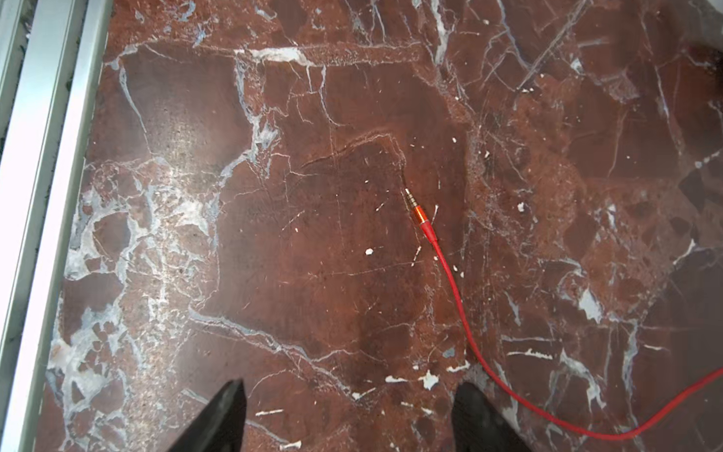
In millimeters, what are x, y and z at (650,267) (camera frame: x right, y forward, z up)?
(209, 255, -27)

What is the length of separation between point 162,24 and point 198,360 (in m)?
0.21

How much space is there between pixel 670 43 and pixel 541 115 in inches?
5.71

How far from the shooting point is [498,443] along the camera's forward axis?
0.07 meters

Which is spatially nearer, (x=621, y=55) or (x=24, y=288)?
(x=24, y=288)

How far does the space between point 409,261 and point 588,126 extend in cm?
17.6

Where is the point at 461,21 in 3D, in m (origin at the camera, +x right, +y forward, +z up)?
(0.077, 0.254, 0.149)

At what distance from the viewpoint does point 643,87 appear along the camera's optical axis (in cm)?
27.6

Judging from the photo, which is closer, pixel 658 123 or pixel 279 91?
pixel 279 91

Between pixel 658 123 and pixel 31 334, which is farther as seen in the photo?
pixel 658 123

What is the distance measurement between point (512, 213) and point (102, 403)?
275 millimetres

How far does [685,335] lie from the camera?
25.3cm

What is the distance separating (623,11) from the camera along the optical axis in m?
0.28

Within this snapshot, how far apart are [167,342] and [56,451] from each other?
0.07 meters

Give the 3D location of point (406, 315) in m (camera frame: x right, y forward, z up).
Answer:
(0.028, 0.219, -0.053)

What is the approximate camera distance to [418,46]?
245 mm

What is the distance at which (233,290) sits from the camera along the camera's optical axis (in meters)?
0.20

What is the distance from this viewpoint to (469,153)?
0.24 meters

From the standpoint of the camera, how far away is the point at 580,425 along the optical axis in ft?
0.76

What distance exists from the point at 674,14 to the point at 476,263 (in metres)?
0.28

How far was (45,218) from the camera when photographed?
188 millimetres
